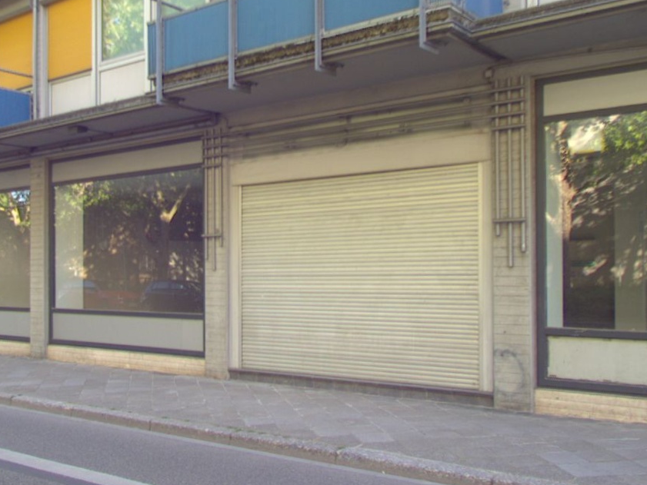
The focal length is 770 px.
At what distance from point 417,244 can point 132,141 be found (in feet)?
15.8

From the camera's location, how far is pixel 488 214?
8.61 meters

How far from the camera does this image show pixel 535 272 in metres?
8.25

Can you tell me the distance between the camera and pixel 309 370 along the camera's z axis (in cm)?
974

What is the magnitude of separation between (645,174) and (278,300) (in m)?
6.33

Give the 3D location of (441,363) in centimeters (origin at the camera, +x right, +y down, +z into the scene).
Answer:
(127, 131, 879)

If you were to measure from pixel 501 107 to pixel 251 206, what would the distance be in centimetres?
343

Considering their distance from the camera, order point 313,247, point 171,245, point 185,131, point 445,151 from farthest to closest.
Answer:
point 171,245, point 185,131, point 313,247, point 445,151

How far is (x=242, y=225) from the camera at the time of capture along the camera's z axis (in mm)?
10319

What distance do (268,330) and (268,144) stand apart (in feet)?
7.79

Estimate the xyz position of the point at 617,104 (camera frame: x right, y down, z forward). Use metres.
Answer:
(2.78, -1.29, 8.08)

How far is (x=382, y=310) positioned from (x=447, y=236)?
1131mm

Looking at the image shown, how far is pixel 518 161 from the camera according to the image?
837 cm

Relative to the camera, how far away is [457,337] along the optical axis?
874cm

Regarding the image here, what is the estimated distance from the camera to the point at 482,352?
28.2 feet

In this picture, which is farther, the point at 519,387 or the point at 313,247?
the point at 313,247

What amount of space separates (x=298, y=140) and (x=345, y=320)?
2293mm

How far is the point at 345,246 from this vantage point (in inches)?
376

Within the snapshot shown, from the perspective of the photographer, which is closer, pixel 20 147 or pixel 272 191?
pixel 272 191

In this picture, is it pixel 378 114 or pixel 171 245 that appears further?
pixel 171 245

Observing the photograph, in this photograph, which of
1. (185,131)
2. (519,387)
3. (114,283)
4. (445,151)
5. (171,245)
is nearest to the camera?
(519,387)

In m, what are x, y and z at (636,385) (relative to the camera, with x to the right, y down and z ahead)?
(2.88, 1.31, 7.78)

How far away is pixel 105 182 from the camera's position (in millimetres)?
12305
